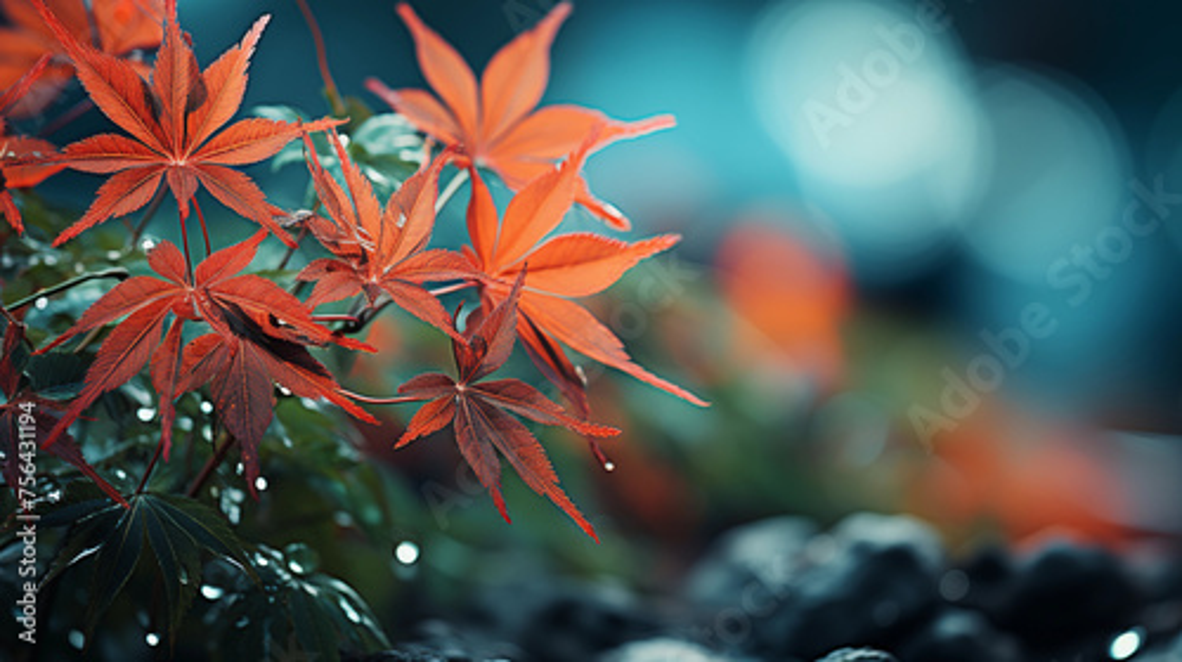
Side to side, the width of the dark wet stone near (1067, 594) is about 0.04 m.
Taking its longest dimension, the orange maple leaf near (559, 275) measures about 0.07 m.
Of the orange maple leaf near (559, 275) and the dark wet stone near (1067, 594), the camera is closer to the orange maple leaf.
